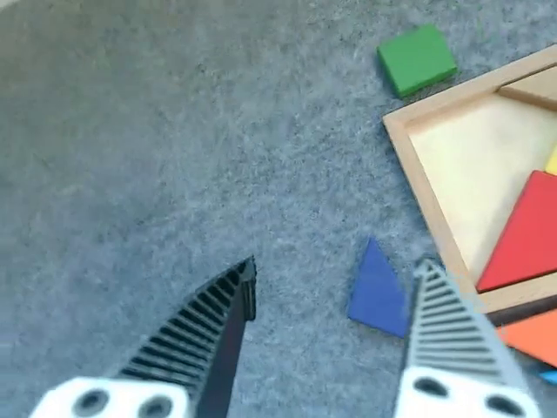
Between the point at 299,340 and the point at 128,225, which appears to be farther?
the point at 128,225

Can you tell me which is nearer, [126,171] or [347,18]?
[347,18]

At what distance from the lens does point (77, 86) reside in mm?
329

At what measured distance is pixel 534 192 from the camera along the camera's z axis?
19.6cm

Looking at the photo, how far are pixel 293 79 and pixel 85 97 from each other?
178mm

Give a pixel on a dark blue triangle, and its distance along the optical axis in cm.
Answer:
(379, 292), 21.0 cm

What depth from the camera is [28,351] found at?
29.2 centimetres

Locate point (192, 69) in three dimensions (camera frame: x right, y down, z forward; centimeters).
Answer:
(-6.4, -10.5, 29.3)

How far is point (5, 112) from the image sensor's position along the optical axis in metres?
0.35

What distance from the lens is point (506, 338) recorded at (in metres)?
0.19

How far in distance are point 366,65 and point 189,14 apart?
14.9 centimetres

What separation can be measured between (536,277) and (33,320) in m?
0.33

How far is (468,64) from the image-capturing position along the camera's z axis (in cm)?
22.8

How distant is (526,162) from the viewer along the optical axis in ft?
0.67

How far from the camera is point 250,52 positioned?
0.917 feet

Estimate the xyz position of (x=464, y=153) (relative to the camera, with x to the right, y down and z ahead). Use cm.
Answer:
(10.2, -3.1, 21.6)

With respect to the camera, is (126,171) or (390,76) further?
(126,171)

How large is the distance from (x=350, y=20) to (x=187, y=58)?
0.12 meters
